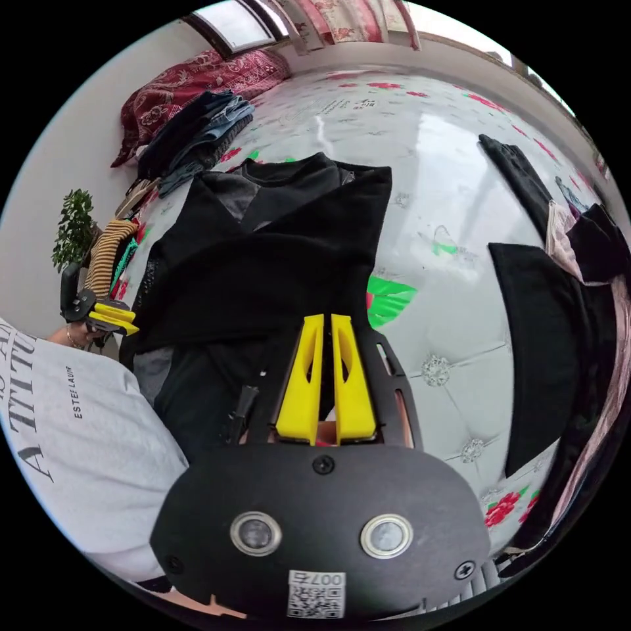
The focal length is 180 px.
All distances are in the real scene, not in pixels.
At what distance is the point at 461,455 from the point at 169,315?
1.497 ft

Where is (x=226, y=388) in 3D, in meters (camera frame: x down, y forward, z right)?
(0.090, 0.225, -0.123)

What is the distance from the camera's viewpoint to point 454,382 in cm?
16.3

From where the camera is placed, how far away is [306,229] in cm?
22.5

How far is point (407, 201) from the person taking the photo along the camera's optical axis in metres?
0.21

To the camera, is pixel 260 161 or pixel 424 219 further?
pixel 260 161

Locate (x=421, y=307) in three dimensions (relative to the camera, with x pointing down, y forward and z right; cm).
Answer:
(-1.6, 18.7, 11.6)

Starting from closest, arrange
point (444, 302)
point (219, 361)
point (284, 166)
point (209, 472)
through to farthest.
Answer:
point (209, 472) < point (444, 302) < point (219, 361) < point (284, 166)

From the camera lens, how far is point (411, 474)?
3.9 centimetres

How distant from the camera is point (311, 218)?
222 millimetres

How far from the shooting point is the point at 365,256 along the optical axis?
19.9cm

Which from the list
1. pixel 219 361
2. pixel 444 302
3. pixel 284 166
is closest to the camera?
pixel 444 302

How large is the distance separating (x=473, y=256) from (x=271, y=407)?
271mm

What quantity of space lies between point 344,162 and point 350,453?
0.38 metres

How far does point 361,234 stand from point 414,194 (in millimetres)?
120

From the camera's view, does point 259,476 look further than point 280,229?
No

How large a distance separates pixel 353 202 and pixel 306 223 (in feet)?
0.22

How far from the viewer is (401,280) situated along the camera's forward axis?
0.20m

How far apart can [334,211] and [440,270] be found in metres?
0.15

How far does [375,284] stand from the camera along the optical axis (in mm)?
205

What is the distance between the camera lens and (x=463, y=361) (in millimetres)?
164

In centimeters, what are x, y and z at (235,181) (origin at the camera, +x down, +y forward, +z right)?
(-28.9, 29.3, -16.7)

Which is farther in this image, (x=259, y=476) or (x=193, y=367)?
(x=193, y=367)
